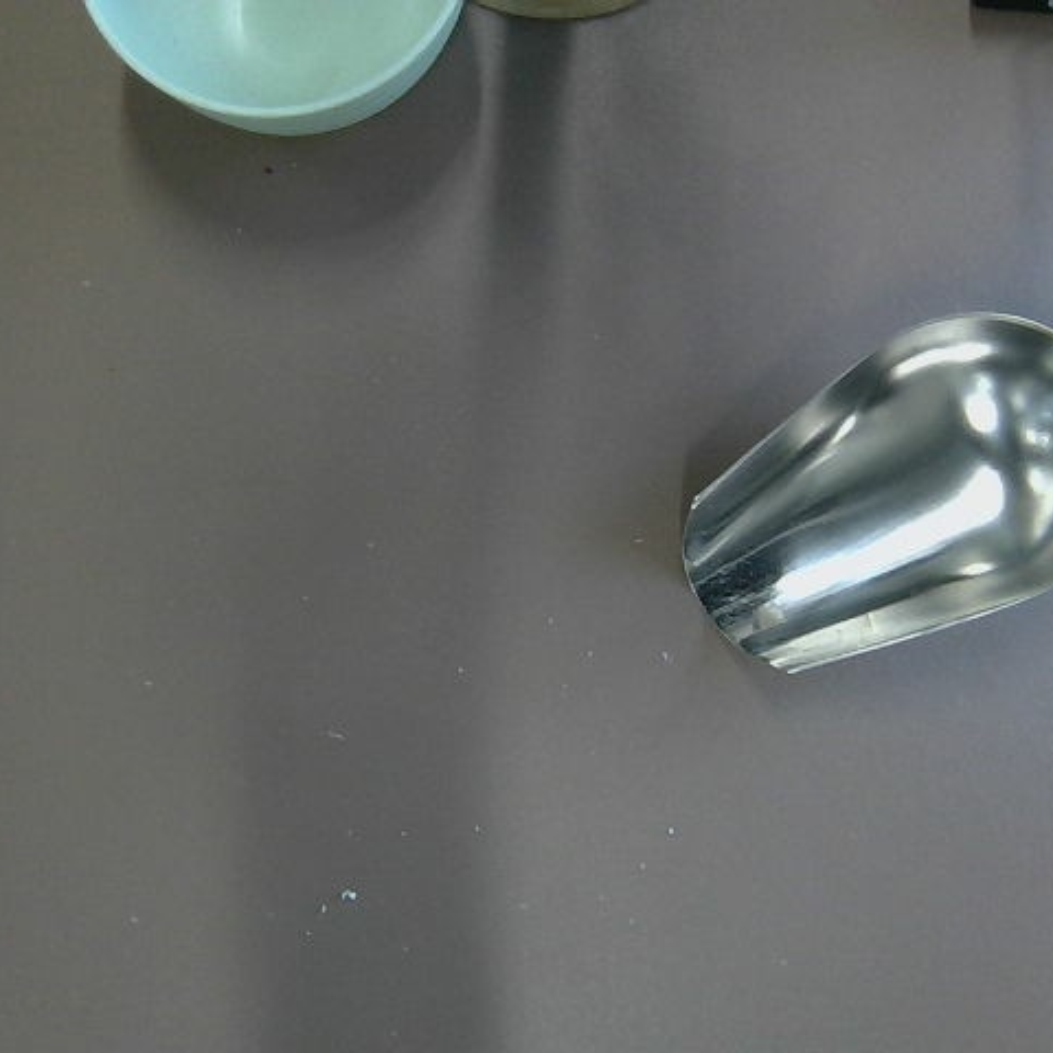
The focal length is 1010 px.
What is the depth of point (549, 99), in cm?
38.2
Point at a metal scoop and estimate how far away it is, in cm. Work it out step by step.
Position in the image: (915, 516)
Edge pixels: (931, 323), (1020, 601)
Apparent size = sqrt((1020 - 931)^2 + (601 - 323)^2) = 292 px
True size: about 9.7 cm
Distance from the camera = focal length * true size / apparent size = 1010 * 9.7 / 292 = 33.6 cm
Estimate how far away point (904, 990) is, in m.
0.362
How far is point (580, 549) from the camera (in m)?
0.373
